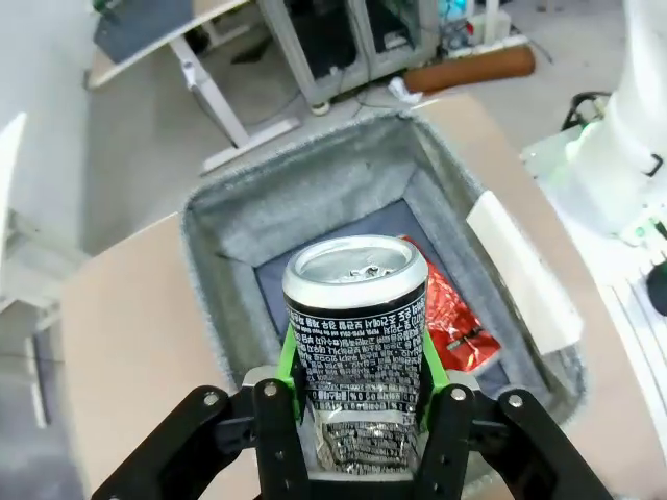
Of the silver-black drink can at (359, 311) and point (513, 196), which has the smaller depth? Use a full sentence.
Depth-wise, of the silver-black drink can at (359, 311) and point (513, 196), the nearer is the silver-black drink can at (359, 311).
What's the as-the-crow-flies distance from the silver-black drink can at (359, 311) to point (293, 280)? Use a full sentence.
The real-world distance between the silver-black drink can at (359, 311) and point (293, 280) is approximately 2.4 cm.
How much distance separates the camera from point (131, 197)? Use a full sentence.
Point (131, 197) sits 166.8 cm from the camera.
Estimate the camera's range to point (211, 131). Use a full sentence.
From the lens, point (211, 131) is about 167.7 cm away.
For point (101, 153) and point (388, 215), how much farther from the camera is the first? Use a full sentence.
From the camera, point (101, 153) is more distant than point (388, 215) by 152.6 cm.
